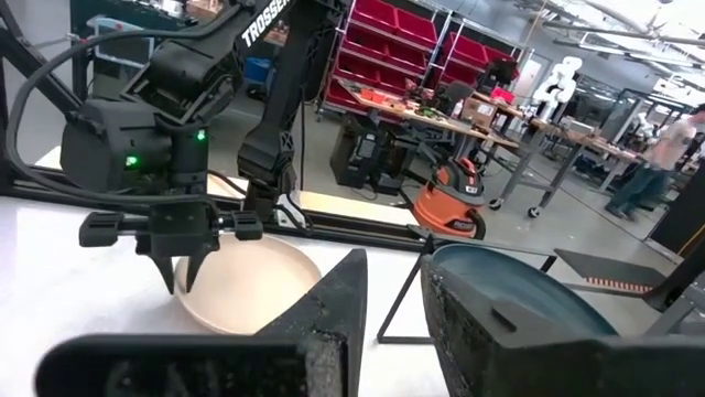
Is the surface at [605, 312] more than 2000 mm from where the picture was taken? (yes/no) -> Yes
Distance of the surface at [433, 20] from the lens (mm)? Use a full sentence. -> Seen from the camera, the surface at [433, 20] lies at a depth of 4222 mm.
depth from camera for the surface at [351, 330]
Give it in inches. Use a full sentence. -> The surface at [351, 330] has a depth from the camera of 2.7 in.
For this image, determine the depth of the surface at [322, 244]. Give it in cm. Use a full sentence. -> The surface at [322, 244] has a depth from the camera of 63.3 cm.
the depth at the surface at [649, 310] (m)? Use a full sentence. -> Looking through the camera, the surface at [649, 310] is about 2.741 m away.
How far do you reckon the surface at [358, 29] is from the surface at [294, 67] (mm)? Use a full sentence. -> Measured point to point, the surface at [358, 29] and the surface at [294, 67] are 3773 mm apart.
